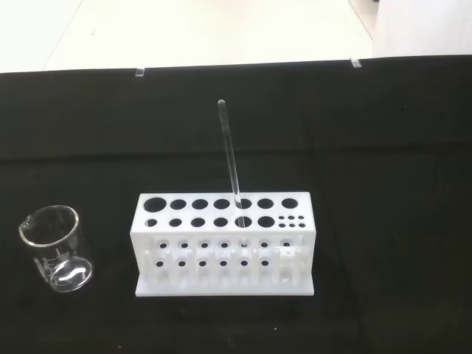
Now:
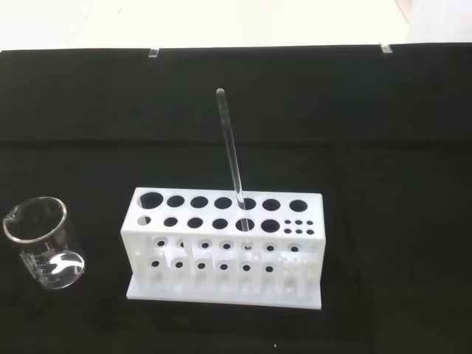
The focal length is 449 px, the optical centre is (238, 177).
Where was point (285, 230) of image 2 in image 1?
[279, 225]
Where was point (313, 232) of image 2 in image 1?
[304, 225]
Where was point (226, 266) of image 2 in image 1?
[225, 263]
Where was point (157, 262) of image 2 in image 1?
[161, 263]
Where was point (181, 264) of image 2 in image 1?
[183, 263]
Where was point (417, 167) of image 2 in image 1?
[390, 167]
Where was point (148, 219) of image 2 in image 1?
[154, 221]
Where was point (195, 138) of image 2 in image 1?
[186, 149]
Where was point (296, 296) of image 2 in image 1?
[291, 285]
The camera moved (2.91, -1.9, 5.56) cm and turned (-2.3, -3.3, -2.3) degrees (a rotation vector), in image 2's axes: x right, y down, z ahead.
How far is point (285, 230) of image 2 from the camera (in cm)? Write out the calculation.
In image 1: (279, 225)
Lens distortion: small
Corrected for the turn = (279, 225) rotated by (2.3, 3.3, 2.3) degrees = (303, 209)
Shift in y = 209 - 230 = -21 px
Pixels from centre = 209 - 177 = 32 px
Depth = (focal length * move down - pixels from centre * move ahead) / shift = (449 * (-1.9) - 32 * 5.56) / (-21) = (-853.1 - 177.92) / (-21) = -1031.02 / (-21) = 49.1 cm
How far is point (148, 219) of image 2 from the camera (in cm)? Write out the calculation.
In image 1: (154, 221)
Lens distortion: small
Corrected for the turn = (154, 221) rotated by (2.3, 3.3, 2.3) degrees = (179, 200)
Shift in x = 179 - 148 = 31 px
Pixels from centre = 179 - 238 = -59 px
Depth = (focal length * move right - pixels from centre * move ahead) / shift = (449 * 2.91 - (-59) * 5.56) / 31 = (1306.59 - (-328.04)) / 31 = 1634.63 / 31 = 52.7 cm
